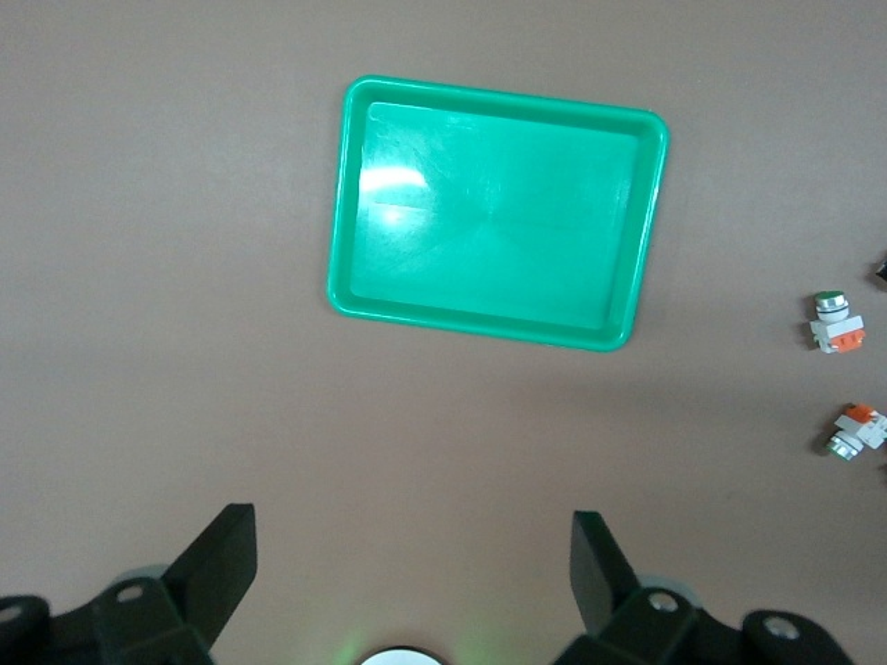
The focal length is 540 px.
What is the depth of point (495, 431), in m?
0.639
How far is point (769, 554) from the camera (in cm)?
65.6
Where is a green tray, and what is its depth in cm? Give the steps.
Position in the image: (485, 208)
Opposite edges: (337, 190), (650, 235)
Size in pixels = sqrt((650 - 337)**2 + (235 - 190)**2) = 316 px
True size ~ 33.5 cm
Depth = focal length * true size / size in pixels = 540 * 33.5 / 316 = 57.2 cm
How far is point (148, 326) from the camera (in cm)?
63.2
